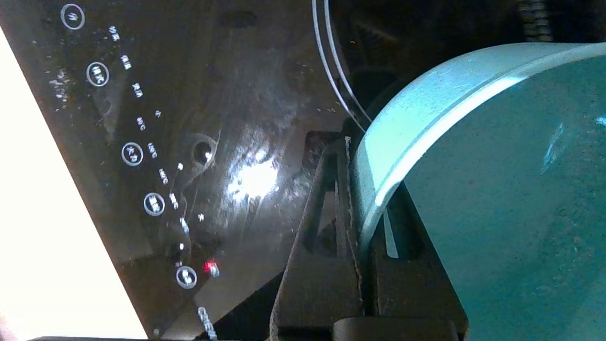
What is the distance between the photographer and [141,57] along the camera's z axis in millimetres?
198

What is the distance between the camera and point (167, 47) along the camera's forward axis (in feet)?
0.64

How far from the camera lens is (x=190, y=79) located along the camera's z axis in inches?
7.74

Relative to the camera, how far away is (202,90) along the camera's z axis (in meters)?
0.20

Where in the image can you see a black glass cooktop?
(189,104)

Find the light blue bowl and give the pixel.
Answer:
[509,206]

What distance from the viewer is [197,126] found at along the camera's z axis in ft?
0.66

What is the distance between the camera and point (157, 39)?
19.3 centimetres

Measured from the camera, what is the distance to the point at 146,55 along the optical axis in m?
0.20

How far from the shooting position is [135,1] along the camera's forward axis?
7.43 inches

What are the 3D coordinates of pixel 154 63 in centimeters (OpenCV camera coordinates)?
(-8.3, -6.0, 19.8)
